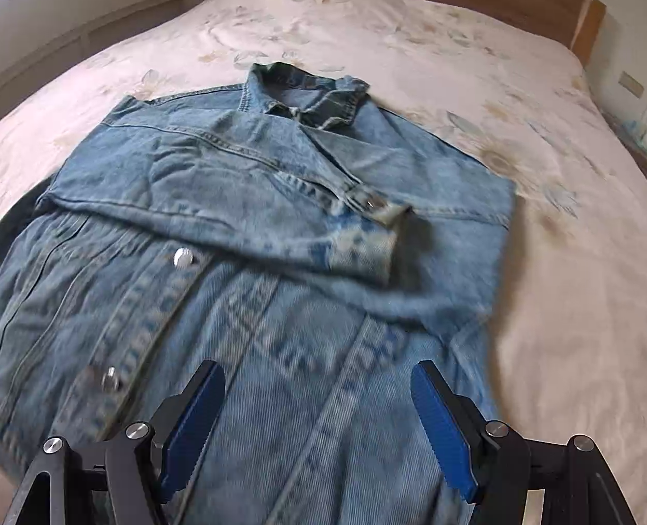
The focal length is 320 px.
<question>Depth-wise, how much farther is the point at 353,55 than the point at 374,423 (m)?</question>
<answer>0.381 m.</answer>
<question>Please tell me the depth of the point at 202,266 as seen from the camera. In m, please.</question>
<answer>0.221 m.</answer>
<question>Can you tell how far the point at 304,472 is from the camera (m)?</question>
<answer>0.148 m.</answer>
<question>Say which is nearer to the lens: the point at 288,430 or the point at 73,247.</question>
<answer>The point at 288,430.</answer>
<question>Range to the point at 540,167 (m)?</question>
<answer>0.357 m.</answer>
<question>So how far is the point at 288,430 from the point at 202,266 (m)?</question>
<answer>0.130 m.</answer>
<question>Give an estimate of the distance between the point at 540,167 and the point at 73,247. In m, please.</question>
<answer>0.554 m.</answer>
